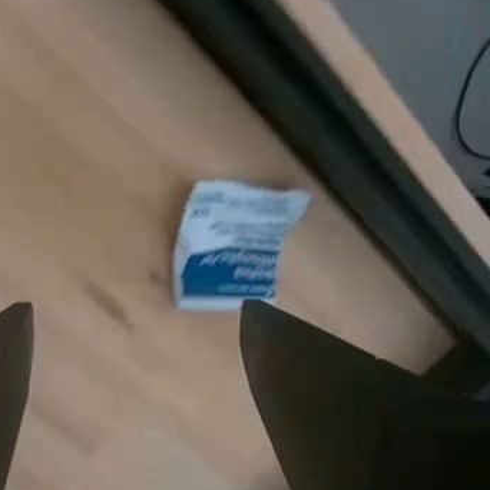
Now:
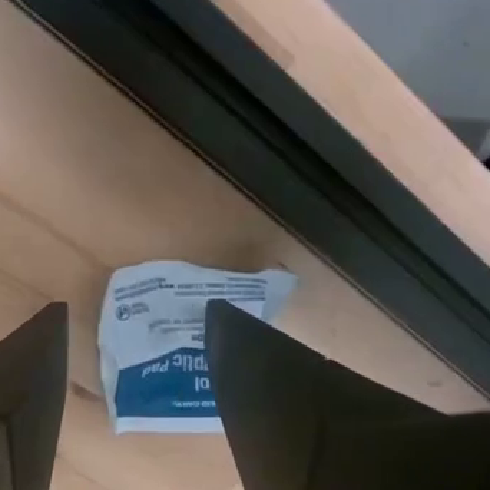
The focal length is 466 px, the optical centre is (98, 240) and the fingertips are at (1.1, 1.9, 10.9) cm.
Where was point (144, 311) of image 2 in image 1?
[209, 214]
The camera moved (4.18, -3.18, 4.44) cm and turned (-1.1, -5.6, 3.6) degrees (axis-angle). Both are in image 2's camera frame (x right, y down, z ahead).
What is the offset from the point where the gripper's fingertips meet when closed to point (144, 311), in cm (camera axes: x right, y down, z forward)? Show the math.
In image 1: (209, 214)
Lens distortion: small
Corrected for the turn = (209, 214) rotated by (1.1, 5.6, -3.6) degrees = (256, 196)
Disparity in y = 196 − 311 = -115 px
Pixels from centre = 196 − 240 = -44 px
Depth = (focal length × move down − pixels from centre × move ahead) / disparity = (466 × (-3.18) − (-44) × 4.44) / (-115) = (-1481.88 − (-195.36)) / (-115) = -1286.52 / (-115) = 11.2 cm
Right of the camera = (x − centre x) × depth / focal length = (144 − 98) × 11.2 / 466 = 1.1 cm
Down from the camera = (y − centre y) × depth / focal length = (311 − 240) × 11.2 / 466 = 1.7 cm
Offset = (right, down, depth) − fingertips = (1.1, 1.7, 11.2) − (1.1, 1.9, 10.9) = (0.0, -0.2, 0.3) cm
Between the fingers? yes
